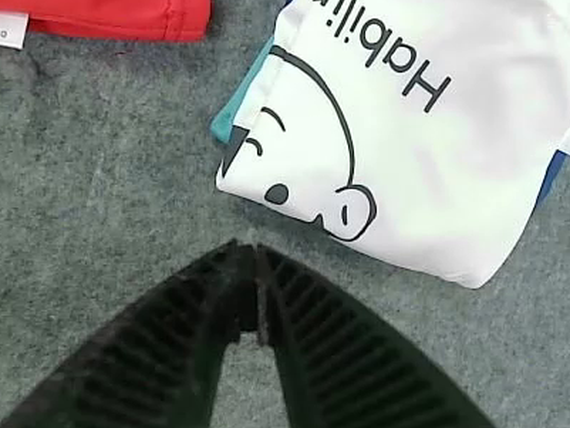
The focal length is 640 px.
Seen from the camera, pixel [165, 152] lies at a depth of 11.3 inches.
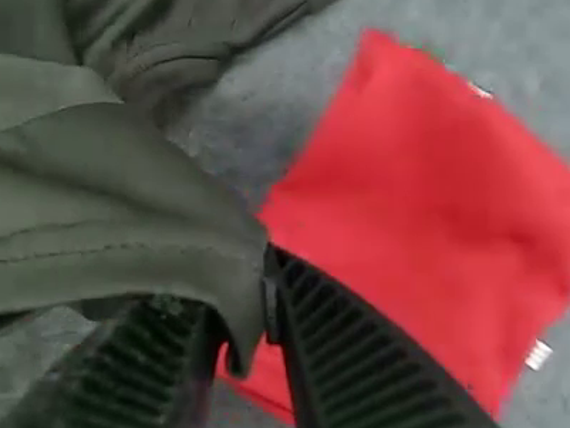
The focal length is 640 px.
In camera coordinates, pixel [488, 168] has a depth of 11.4 inches.
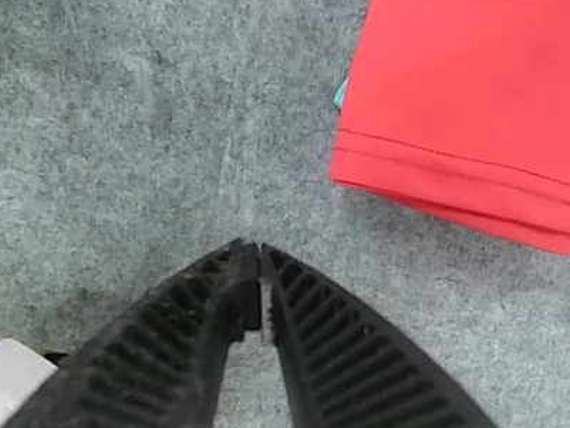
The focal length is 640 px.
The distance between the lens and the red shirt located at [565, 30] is 8.9 inches.
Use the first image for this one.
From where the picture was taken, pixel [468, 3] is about 10.3 inches away.
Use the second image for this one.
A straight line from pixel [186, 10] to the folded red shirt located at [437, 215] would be 6.0 inches long.
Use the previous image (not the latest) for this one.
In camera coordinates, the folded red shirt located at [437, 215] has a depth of 11.6 inches.
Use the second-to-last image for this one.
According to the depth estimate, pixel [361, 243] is 11.4 inches from the camera.
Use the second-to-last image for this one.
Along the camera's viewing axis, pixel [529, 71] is 15.9 inches out.
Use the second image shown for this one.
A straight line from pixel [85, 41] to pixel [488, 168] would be 7.5 inches long.
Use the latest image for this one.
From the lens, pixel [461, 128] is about 9.0 inches away.
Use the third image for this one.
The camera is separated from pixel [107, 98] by 9.9 inches.
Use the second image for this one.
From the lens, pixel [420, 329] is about 11.7 inches away.
